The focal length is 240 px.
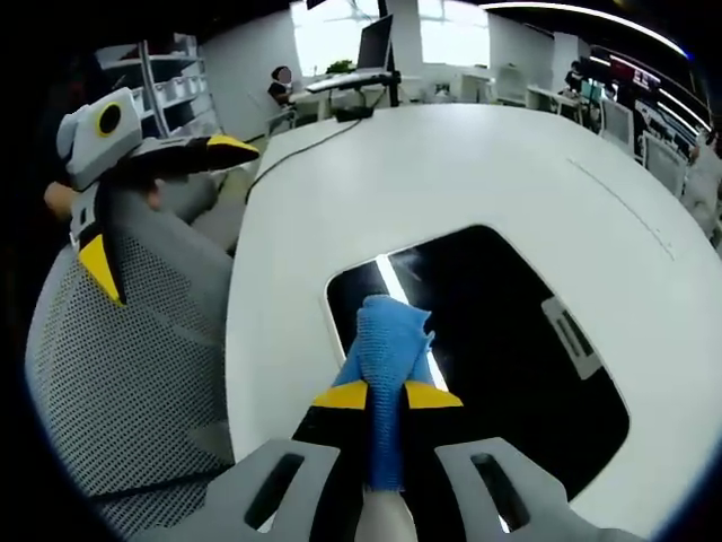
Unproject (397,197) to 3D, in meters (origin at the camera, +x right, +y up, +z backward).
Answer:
(0.022, 0.087, -0.246)

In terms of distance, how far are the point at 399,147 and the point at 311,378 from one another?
0.352 metres

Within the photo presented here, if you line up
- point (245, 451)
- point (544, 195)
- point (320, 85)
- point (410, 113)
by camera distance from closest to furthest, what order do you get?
1. point (245, 451)
2. point (544, 195)
3. point (410, 113)
4. point (320, 85)

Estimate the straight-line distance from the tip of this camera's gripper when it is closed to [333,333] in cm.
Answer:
5.1

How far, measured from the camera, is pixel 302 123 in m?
1.802

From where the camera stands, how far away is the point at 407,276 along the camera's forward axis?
0.173 metres

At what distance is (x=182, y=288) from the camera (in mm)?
155

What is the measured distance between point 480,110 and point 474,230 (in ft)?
2.051

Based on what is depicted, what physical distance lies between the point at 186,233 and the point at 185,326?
9.3 cm

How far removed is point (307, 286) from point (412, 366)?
0.359 ft

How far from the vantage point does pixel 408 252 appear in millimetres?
188

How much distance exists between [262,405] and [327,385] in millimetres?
48

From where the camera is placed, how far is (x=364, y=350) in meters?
0.111

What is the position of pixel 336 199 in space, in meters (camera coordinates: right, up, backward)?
(-0.046, 0.089, -0.258)

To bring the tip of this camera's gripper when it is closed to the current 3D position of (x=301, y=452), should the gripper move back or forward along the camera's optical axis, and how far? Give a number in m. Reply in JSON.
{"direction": "back", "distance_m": 0.074}

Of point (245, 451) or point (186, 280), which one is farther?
point (186, 280)

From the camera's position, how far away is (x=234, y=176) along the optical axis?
2.167 m

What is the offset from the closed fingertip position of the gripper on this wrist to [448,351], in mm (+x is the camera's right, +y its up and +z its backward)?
(31, 11, -6)

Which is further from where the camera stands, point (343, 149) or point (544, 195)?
point (343, 149)

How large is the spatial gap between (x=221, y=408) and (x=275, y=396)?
66 millimetres

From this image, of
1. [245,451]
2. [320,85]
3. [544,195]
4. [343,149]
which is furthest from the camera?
[320,85]

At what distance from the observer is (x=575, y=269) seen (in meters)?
0.161

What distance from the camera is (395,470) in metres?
0.073

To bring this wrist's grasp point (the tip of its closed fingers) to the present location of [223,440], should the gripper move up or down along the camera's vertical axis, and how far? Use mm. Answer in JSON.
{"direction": "down", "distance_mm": 69}

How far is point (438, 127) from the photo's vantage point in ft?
1.351

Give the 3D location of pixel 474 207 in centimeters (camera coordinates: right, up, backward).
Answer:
(10.0, 7.3, -22.4)

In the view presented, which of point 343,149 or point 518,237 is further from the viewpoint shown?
point 343,149
